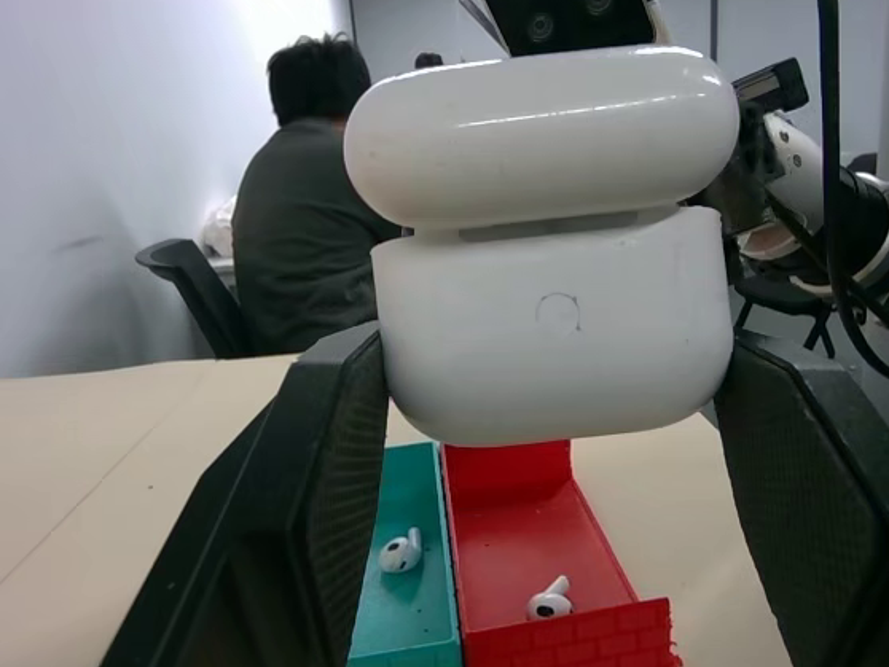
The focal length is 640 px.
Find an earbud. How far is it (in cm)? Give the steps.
Pixel: (402, 554)
Endpoints: (381, 549), (421, 549)
Span in pixels = 421 − 381 = 40 px
Actual span ≈ 2.1 cm
Distance = focal length × actual span / span in pixels = 640 × 2.1 / 40 = 33.6 cm
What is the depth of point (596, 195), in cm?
8.2
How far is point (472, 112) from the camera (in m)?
0.08
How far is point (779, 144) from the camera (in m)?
0.28
